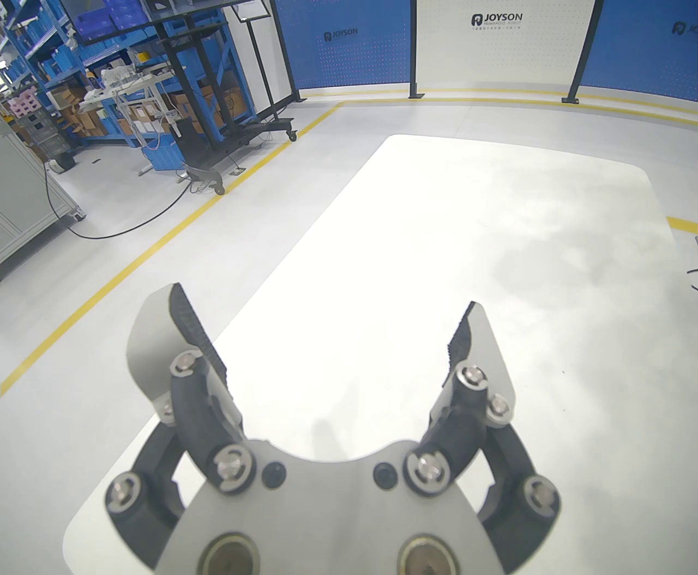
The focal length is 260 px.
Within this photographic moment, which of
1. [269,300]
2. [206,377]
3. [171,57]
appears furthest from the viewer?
[171,57]

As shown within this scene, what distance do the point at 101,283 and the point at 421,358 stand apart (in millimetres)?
1929

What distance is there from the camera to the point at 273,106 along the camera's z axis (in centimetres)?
287.4

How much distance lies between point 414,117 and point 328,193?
140.6cm

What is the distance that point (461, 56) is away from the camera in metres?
2.263

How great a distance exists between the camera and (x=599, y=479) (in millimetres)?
216

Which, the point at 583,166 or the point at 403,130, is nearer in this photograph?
the point at 583,166

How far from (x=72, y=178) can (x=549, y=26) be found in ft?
16.742

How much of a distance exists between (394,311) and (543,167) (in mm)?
507

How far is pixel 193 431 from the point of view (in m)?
0.065

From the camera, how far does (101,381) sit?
107.2cm

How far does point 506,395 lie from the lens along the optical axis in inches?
3.17

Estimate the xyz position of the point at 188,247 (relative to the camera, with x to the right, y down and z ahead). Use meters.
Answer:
(-0.895, -0.276, 1.595)

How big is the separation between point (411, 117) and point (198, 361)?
296.1cm

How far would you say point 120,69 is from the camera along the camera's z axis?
1721 millimetres

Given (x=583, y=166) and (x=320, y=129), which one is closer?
(x=583, y=166)

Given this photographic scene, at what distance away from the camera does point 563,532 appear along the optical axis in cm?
19.8

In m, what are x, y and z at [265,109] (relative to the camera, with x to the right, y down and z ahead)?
(-0.783, -2.108, 2.937)

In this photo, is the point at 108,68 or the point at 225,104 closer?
the point at 225,104

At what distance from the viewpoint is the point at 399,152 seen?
0.659 m

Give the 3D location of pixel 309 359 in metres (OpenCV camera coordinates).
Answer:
(-0.031, 0.087, 0.338)

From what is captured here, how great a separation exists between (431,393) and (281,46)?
4.041m

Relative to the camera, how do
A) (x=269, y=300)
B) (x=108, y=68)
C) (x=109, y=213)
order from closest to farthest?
(x=269, y=300)
(x=109, y=213)
(x=108, y=68)
